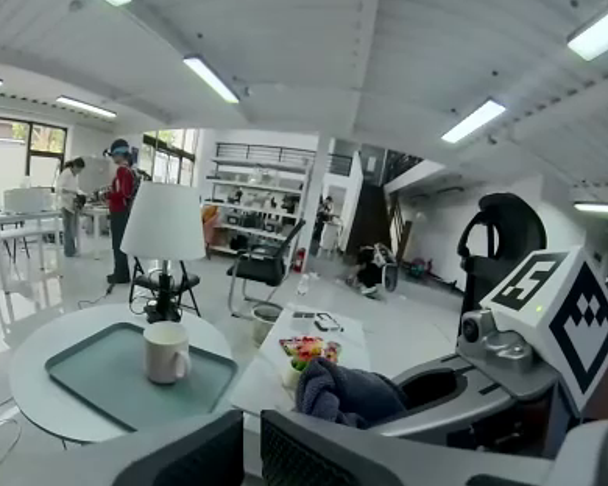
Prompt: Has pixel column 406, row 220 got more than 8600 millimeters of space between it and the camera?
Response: no

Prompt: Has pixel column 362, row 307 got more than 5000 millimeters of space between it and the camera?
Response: no

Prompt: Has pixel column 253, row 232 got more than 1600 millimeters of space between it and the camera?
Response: yes

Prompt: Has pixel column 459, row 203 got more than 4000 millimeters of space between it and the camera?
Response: yes

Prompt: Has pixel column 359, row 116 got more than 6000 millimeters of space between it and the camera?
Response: no

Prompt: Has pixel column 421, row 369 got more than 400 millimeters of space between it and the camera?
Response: no

